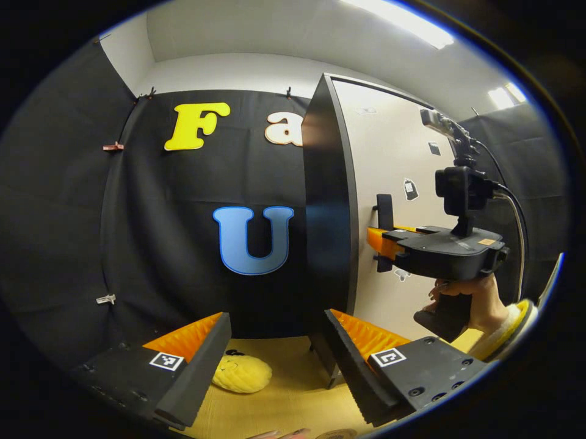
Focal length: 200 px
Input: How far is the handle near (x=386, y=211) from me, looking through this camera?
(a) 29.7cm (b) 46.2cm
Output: a
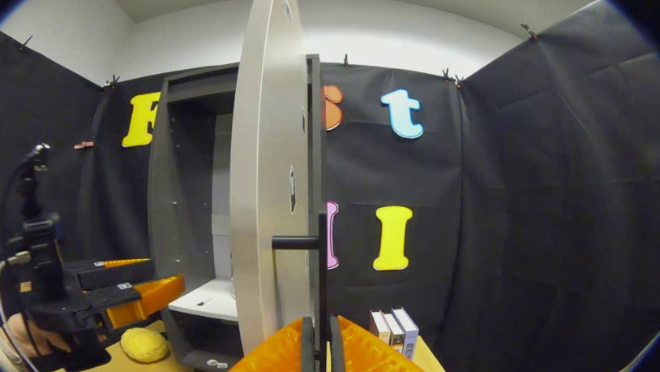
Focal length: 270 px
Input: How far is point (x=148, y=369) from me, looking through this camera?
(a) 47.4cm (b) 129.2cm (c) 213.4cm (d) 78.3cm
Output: a
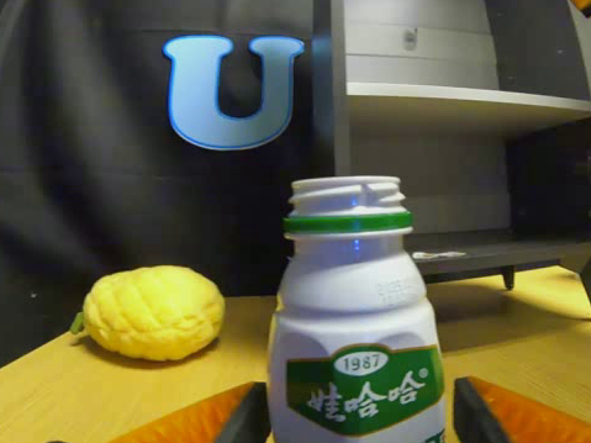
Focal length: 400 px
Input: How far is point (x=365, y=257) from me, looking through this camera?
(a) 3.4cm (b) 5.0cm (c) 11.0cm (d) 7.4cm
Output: c
